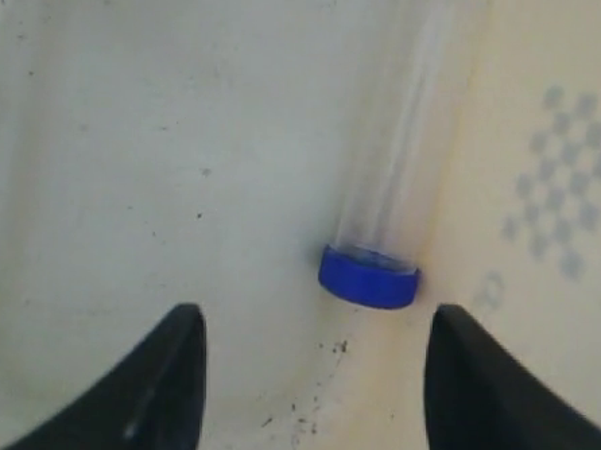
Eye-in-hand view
Out of the blue-capped tube at x=384, y=185 and the point at x=452, y=406, the one further from the camera is the blue-capped tube at x=384, y=185.
Relative to the camera, the point at x=501, y=237 sits at a depth of 7.7 inches.
The scene depth at the point at x=322, y=103 is 9.0 inches.
From where the picture was taken, the point at x=139, y=445 is about 3.1 inches away.
Along the camera's viewing axis, the point at x=293, y=361 is 10.3 inches out.
